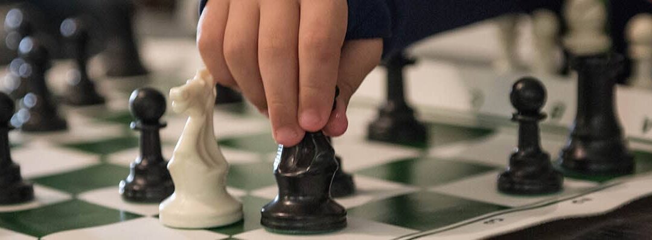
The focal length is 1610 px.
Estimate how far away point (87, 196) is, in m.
0.70
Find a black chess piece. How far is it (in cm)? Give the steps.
Position in the image: (597, 121)
Edges: (596, 174), (597, 55)
Span in the image = sqrt((597 - 596)**2 + (174 - 55)**2) = 119 px
Actual span ~ 5.5 cm
Distance = focal length * actual span / span in the image = 1610 * 5.5 / 119 = 74.4 cm
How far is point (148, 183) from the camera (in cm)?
69.2
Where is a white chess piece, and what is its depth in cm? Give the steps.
Position in the image: (197, 163)
Edges: (197, 72), (200, 227)
Span in the image = sqrt((200 - 197)**2 + (227 - 72)**2) = 155 px
Actual span ~ 6.3 cm
Distance = focal length * actual span / span in the image = 1610 * 6.3 / 155 = 65.4 cm
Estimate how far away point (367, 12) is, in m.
0.66
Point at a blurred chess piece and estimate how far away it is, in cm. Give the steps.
Position in the image: (545, 42)
Edges: (544, 9), (546, 74)
Span in the image = sqrt((546 - 544)**2 + (74 - 9)**2) = 65 px
Actual span ~ 3.6 cm
Distance = focal length * actual span / span in the image = 1610 * 3.6 / 65 = 89.2 cm
